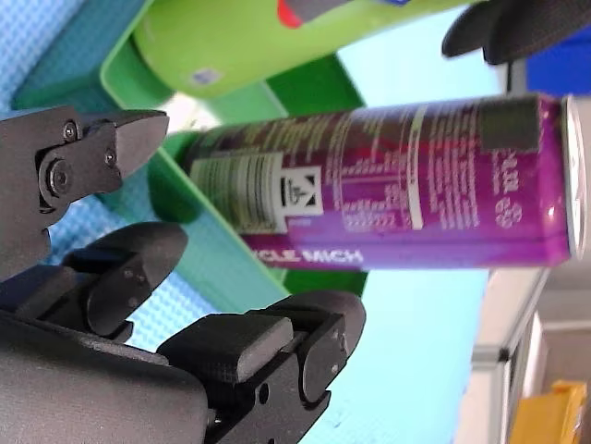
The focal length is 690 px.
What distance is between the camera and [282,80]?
0.27m

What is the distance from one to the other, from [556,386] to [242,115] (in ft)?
3.51

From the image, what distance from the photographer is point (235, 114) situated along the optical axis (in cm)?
25.9

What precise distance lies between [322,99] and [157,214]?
105mm

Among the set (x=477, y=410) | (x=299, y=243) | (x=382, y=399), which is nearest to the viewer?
(x=299, y=243)

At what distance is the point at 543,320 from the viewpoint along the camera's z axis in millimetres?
1227

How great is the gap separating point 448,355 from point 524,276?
875mm

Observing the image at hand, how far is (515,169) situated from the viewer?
15.7 cm

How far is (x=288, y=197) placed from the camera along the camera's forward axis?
19.4 centimetres

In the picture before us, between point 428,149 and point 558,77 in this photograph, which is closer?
point 428,149

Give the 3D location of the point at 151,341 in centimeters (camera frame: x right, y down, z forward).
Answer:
(-4.3, 5.2, 22.7)

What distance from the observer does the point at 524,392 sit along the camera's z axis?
1131 mm

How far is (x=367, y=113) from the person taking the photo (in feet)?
0.64

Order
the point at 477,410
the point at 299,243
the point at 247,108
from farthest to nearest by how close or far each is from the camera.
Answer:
the point at 477,410, the point at 247,108, the point at 299,243

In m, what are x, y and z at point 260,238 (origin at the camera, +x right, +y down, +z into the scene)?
(-0.004, 0.013, 0.205)

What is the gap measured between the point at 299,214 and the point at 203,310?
0.234 ft

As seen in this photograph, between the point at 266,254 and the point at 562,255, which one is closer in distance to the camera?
the point at 562,255

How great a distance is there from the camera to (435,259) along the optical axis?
18.2 cm

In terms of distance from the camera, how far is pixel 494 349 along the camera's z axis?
42.53 inches

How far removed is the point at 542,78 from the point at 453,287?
94.1cm

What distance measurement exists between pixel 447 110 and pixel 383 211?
33mm

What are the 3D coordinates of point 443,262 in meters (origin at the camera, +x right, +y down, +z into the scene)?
(0.047, 0.019, 0.183)

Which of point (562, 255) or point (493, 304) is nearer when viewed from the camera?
point (562, 255)
